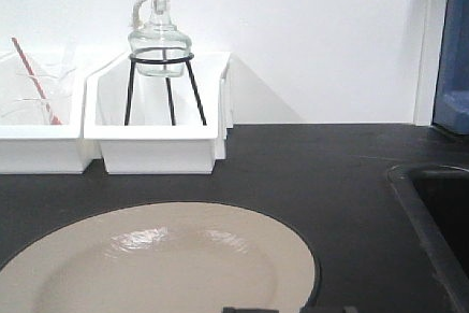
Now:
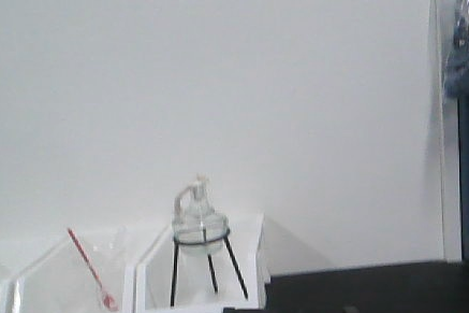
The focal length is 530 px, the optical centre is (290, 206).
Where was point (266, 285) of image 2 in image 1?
[228, 128]
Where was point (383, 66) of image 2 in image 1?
out of view
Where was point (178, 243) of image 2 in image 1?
[135, 60]
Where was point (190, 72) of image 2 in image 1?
out of view
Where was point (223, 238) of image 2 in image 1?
[185, 61]
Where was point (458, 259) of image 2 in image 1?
[427, 123]
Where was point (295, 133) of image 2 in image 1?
out of view
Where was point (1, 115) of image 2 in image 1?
out of view
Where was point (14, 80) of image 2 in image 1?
out of view
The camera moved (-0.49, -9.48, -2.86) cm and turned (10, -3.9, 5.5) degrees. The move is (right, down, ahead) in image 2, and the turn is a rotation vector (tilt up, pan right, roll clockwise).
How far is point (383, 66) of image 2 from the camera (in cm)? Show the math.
In image 1: out of view, so can't triangulate
Depth by eye: about 80.9 cm
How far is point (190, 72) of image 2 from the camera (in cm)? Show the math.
In image 1: out of view, so can't triangulate
Depth by eye: about 80.9 cm
